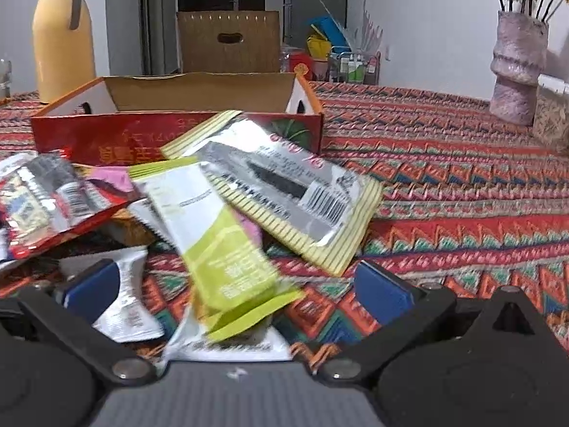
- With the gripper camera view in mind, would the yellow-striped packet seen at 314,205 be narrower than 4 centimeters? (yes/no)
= No
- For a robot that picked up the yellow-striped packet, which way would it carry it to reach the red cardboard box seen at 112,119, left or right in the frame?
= left
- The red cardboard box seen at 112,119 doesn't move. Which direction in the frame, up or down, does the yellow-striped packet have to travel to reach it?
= up
